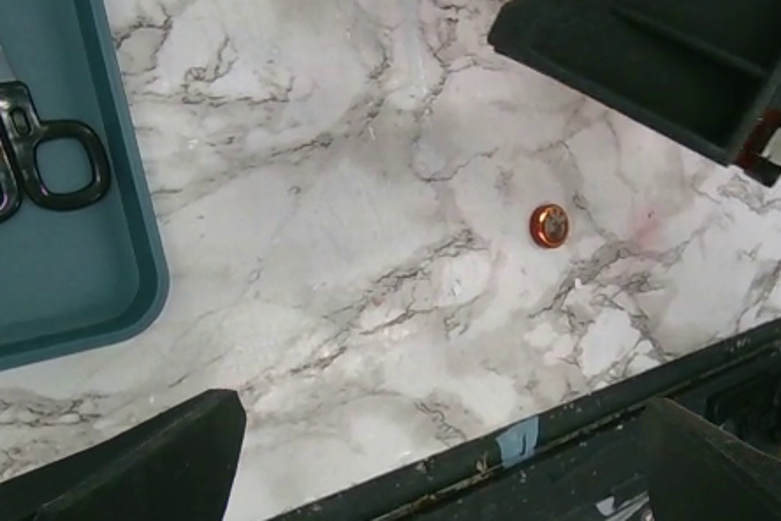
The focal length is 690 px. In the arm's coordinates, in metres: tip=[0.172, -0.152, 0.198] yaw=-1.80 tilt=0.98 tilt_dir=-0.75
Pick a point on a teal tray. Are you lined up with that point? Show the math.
Teal tray: pixel (39, 286)
Spot straight below the gripper: (192, 349)
Offset right in the picture ≈ -0.057 m
Offset up in the picture ≈ 0.028 m
Picture right, in the arm's axes = (cos(yaw), sin(yaw)) = (cos(-1.80), sin(-1.80)) = (-0.227, -0.974)
Picture up, in the arm's axes = (-sin(yaw), cos(yaw)) = (0.974, -0.227)
Move = offset right · picture right + offset up · picture up = -0.057 · (-0.227, -0.974) + 0.028 · (0.974, -0.227) = (0.040, 0.049) m
Goal = tip + move = (0.172, -0.152) + (0.040, 0.049) = (0.212, -0.103) m
Length of the move = √(0.040² + 0.049²) = 0.063 m
Lined up (within 0.02 m)? 0.063 ≥ 0.02, so no
